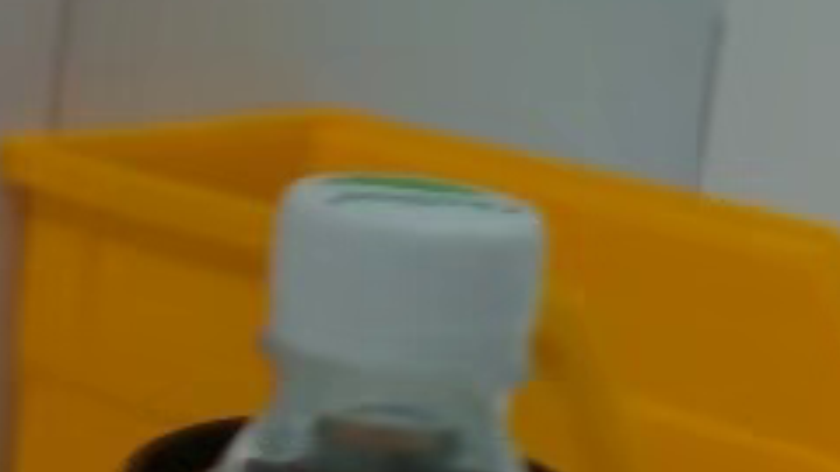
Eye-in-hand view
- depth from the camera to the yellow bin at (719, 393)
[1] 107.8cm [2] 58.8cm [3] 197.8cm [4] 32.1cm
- [2]
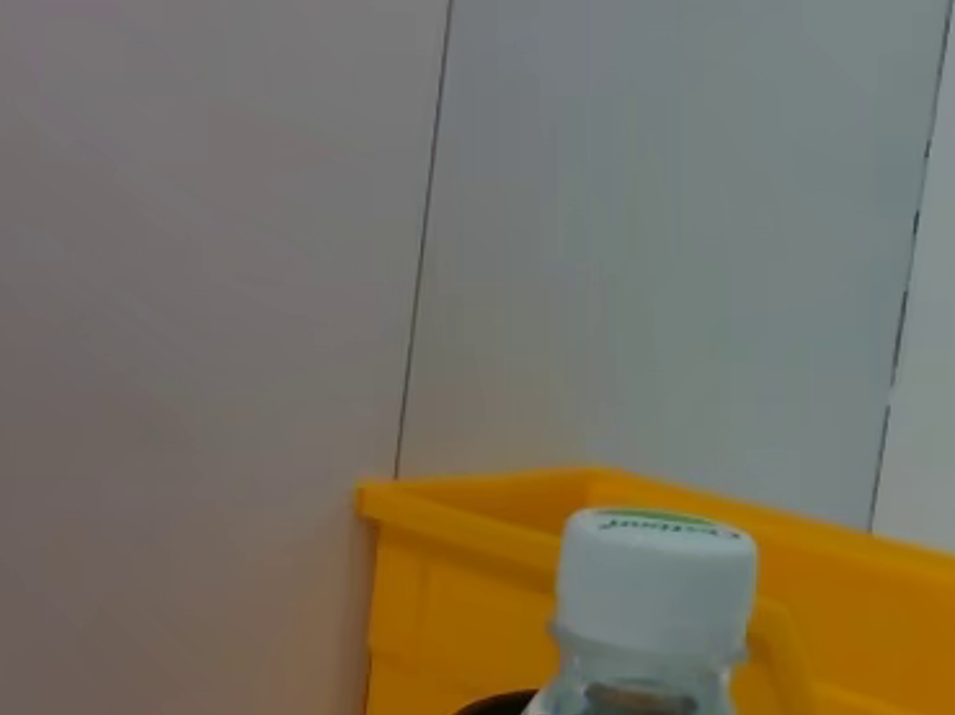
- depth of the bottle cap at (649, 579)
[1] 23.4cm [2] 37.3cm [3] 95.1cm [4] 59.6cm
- [1]
